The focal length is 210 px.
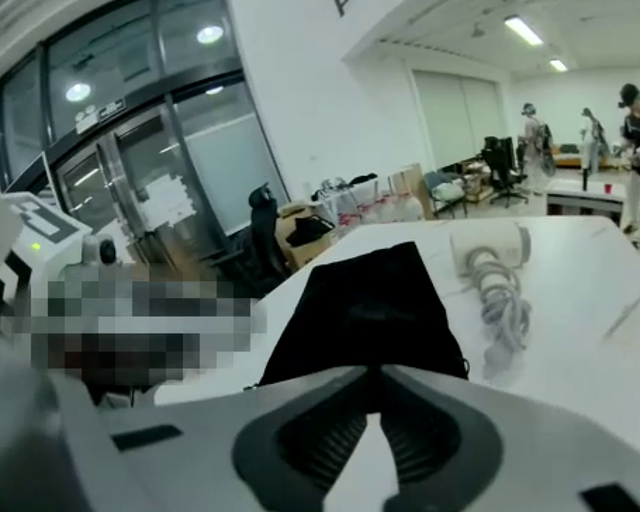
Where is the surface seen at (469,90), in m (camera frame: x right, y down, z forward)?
(2.867, -3.539, 3.048)

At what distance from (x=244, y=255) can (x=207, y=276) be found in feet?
4.961

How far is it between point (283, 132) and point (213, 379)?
2.501 metres

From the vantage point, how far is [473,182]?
3.132 metres

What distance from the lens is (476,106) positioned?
319.8cm

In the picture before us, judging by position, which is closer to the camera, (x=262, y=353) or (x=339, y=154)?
(x=262, y=353)

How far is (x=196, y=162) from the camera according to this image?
7.520ft

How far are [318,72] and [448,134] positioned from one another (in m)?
2.558

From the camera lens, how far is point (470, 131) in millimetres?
3293

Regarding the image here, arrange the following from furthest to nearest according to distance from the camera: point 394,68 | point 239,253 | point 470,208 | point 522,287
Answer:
point 470,208, point 394,68, point 239,253, point 522,287

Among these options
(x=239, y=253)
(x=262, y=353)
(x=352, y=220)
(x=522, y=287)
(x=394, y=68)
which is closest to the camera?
(x=522, y=287)

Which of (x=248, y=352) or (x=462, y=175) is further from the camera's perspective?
(x=462, y=175)

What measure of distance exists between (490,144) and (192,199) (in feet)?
13.563

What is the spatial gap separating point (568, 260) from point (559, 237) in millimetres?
86

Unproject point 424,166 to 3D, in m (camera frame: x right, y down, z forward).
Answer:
(1.587, -1.445, 2.942)

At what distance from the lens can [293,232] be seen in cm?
202.2

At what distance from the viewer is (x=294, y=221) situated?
2189 millimetres

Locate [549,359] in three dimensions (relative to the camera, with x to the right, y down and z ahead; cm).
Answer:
(21.7, 10.5, 11.8)

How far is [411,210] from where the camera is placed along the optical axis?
2.047 m

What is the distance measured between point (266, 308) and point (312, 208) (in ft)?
6.021

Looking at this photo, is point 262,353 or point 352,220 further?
point 352,220

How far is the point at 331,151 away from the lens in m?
2.458

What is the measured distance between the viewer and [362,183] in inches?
84.09
